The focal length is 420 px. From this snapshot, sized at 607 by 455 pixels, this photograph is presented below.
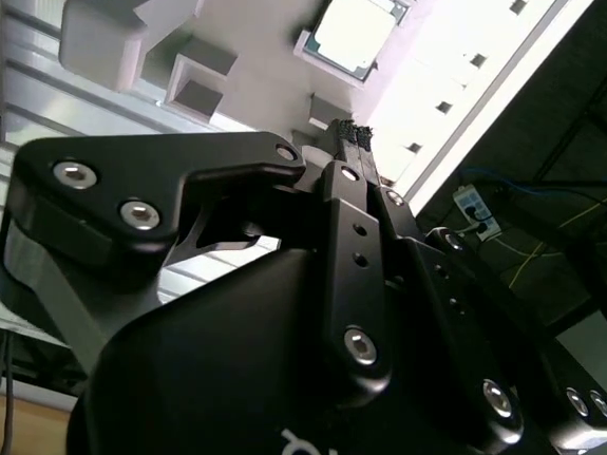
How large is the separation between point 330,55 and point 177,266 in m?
0.275

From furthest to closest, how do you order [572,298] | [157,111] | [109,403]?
[572,298] > [157,111] > [109,403]

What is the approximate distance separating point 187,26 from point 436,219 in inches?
49.04

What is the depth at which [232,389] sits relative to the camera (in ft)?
0.201

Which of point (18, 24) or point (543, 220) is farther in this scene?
point (543, 220)

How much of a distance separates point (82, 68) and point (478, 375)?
0.582ft

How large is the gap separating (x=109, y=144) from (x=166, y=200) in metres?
0.018

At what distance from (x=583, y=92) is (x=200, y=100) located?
119.0 cm

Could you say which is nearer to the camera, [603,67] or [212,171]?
[212,171]

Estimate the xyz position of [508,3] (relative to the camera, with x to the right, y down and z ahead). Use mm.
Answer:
(135, -148, 270)

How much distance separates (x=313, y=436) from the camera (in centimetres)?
6.1

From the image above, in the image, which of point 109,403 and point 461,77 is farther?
point 461,77

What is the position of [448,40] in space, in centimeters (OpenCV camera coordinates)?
(10.1, -13.0, 28.7)

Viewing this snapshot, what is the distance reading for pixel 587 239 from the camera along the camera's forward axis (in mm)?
1381

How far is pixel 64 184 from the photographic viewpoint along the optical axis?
7.2 cm

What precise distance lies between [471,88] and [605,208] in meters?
1.298

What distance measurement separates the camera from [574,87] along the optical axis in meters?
1.095

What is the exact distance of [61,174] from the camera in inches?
2.88

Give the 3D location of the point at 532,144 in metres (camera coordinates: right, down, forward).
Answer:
(0.675, -0.246, 1.211)

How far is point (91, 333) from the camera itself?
68mm

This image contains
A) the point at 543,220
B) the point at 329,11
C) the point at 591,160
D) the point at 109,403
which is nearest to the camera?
the point at 109,403

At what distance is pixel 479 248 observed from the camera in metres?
1.458

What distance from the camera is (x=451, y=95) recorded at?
311 mm
